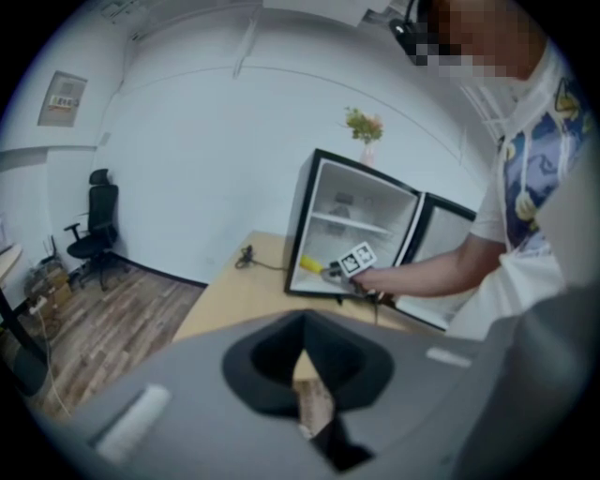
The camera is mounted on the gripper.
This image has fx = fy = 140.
The corn near (309,265) is less than 0.25 metres from camera, true?

nope

Please give distance of the corn near (309,265) from the point at (372,165). Measure in metres. A rough figure will do.

0.48 metres

is the point at (372,165) closer than 0.95 metres to the camera

yep

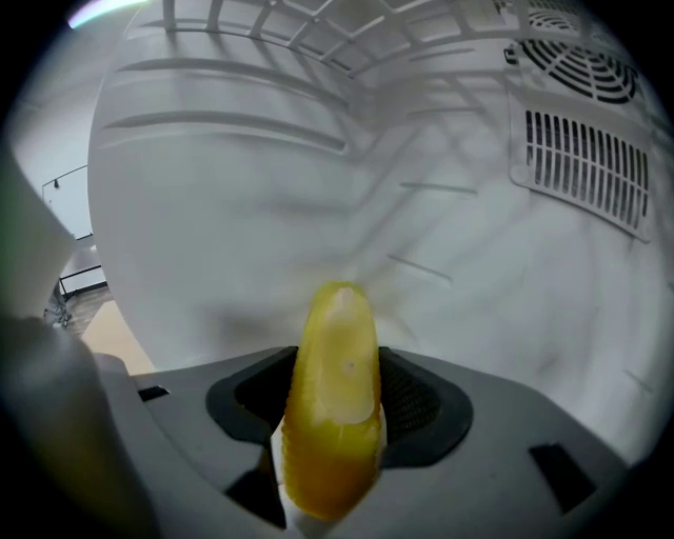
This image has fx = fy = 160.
The fridge near (264,191) is less than 0.2 metres from camera, true?

yep

Please give distance of the point at (217,234) from the point at (265,151). Measure in metres. A rough figure will do.

0.06 metres

is the point at (457,157) closer than 0.17 metres to the camera

yep

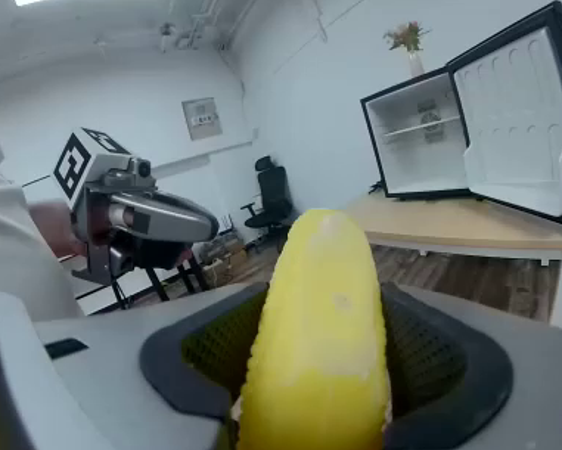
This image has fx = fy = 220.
The point at (443,84) is less than 0.3 metres from camera, true?

nope

Please give distance of the point at (276,12) from the corn near (314,365). Measure in metres. A rough figure will do.

2.88 metres

is the corn near (314,365) closer than 0.09 metres to the camera

yep

